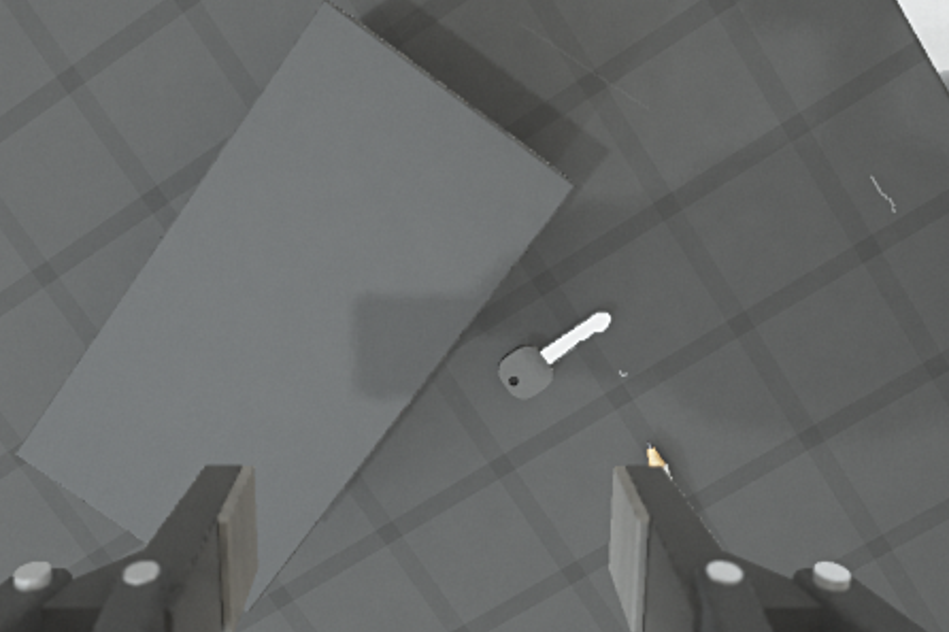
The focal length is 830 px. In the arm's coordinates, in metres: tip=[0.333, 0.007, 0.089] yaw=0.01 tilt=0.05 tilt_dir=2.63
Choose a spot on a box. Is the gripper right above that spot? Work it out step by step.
Box: pixel (298, 292)
Where the gripper would land: (454, 304)
Offset right in the picture ≈ -0.045 m
Offset up in the picture ≈ 0.020 m
Picture right, in the arm's axes = (cos(yaw), sin(yaw)) = (cos(0.01), sin(0.01)) = (1.000, 0.010)
Picture up, in the arm's axes = (-sin(yaw), cos(yaw)) = (-0.010, 1.000)
Move = offset right × picture right + offset up × picture up = -0.045 × (1.000, 0.010) + 0.020 × (-0.010, 1.000) = (-0.045, 0.020) m
Target = tip + move = (0.333, 0.007) + (-0.045, 0.020) = (0.288, 0.027) m
Length of the move = √((-0.045)² + 0.020²) = 0.049 m
Lined up (within 0.02 m)? 0.049 ≥ 0.02, so no
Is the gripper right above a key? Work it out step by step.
Key: pixel (539, 360)
Where the gripper would land: (454, 304)
Offset right in the picture ≈ 0.033 m
Offset up in the picture ≈ -0.020 m
Picture right, in the arm's axes = (cos(yaw), sin(yaw)) = (cos(0.01), sin(0.01)) = (1.000, 0.010)
Picture up, in the arm's axes = (-sin(yaw), cos(yaw)) = (-0.010, 1.000)
Move = offset right × picture right + offset up × picture up = 0.033 × (1.000, 0.010) + (-0.020) × (-0.010, 1.000) = (0.033, -0.020) m
Target = tip + move = (0.333, 0.007) + (0.033, -0.020) = (0.366, -0.013) m
Length of the move = √(0.033² + (-0.020)²) = 0.039 m
Lined up (within 0.02 m)? 0.039 ≥ 0.02, so no
